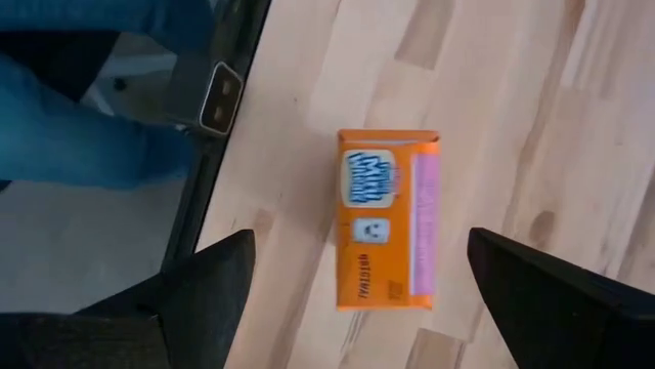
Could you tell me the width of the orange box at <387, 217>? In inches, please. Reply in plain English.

The width of the orange box at <387, 217> is 1.5 inches.

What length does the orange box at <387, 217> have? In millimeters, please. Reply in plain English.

Judging from the image, the orange box at <387, 217> is about 69 millimeters long.

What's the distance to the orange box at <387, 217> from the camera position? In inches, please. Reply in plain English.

The distance between the lens and the orange box at <387, 217> is 5.0 inches.

